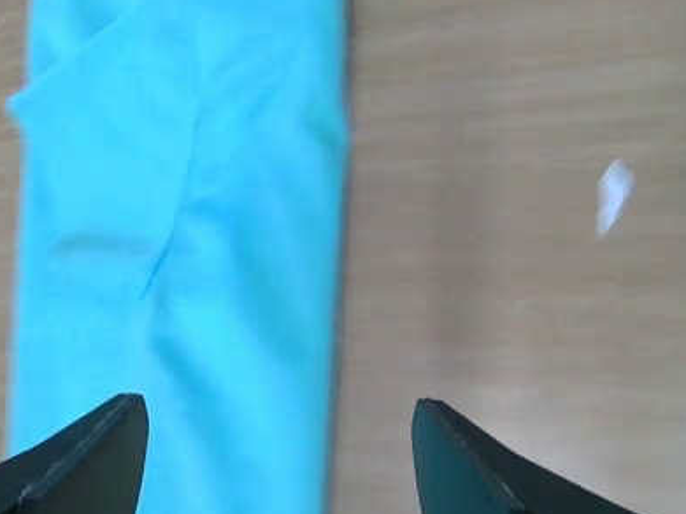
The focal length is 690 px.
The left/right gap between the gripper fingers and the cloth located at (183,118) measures 0.056 m to the left.
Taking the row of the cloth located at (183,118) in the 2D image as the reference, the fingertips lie below it.
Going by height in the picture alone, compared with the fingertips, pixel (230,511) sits lower.
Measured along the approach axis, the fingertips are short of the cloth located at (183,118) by 0.248 m.
